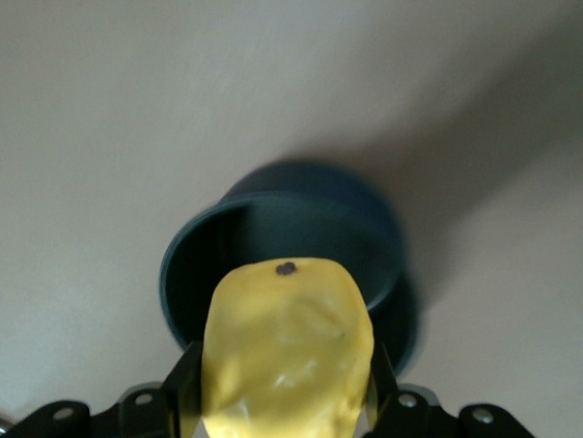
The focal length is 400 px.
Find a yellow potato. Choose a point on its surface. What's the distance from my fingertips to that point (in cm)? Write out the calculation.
Where the fingertips would meet: at (289, 360), depth ≈ 16.4 cm
Yellow potato: at (288, 347), depth ≈ 12.7 cm
Ahead = object depth − fingertip depth = 12.7 − 16.4 = -3.7 cm
Right of the fingertips ≈ 0.2 cm
Down from the fingertips ≈ -1.8 cm
Straight-line distance = √(ahead² + right² + down²) = √((-3.7)² + 0.2² + (-1.8)²) = 4.1 cm
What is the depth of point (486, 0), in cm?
22.7
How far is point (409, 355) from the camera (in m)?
0.251
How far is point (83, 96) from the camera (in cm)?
29.6
